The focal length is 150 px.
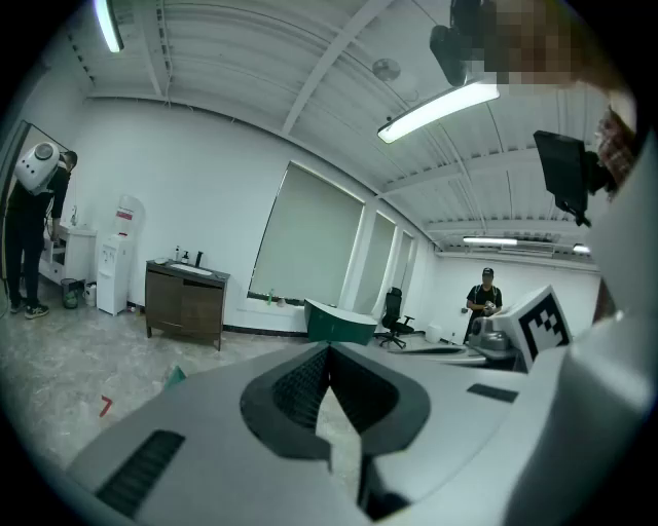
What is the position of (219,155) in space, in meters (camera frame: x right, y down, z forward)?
(-1.404, -1.428, 1.514)

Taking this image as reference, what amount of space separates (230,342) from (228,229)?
4.486 ft

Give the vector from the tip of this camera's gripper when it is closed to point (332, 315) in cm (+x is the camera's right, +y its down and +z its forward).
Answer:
(4.1, 54.0, 168.3)

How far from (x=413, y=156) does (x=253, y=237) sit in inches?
98.18

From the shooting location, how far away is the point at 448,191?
215.7 centimetres

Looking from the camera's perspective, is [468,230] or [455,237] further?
[455,237]

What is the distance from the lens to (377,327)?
317.4cm

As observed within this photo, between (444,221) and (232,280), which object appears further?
(444,221)

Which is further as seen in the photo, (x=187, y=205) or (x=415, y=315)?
(x=415, y=315)

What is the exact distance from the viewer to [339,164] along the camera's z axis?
7.223ft

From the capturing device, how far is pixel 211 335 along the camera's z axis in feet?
4.182

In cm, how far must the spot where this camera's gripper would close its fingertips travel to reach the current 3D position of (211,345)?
196.0

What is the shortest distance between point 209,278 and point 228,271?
511 mm

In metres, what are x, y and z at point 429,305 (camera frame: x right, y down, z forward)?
(3.162, 1.248, 4.319)

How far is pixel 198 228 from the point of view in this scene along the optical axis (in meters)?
1.521

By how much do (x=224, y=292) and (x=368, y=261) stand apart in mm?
2523

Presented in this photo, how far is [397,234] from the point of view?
3409 millimetres

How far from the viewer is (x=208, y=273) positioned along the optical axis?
141.8cm

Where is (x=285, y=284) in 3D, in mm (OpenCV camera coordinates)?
(-651, 274, 2296)

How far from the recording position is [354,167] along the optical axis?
2.326m

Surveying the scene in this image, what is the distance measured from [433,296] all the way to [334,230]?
3.894 meters

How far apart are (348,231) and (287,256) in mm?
1205

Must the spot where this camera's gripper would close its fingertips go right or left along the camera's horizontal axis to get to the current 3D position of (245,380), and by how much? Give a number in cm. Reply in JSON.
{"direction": "left", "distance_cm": 4.7}

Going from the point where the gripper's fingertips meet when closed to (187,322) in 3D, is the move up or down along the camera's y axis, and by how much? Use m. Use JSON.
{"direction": "down", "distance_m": 0.482}

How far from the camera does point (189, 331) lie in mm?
1145

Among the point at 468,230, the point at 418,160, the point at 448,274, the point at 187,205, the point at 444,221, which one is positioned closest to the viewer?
the point at 187,205

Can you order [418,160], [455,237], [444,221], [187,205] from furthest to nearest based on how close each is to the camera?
[455,237] → [444,221] → [418,160] → [187,205]
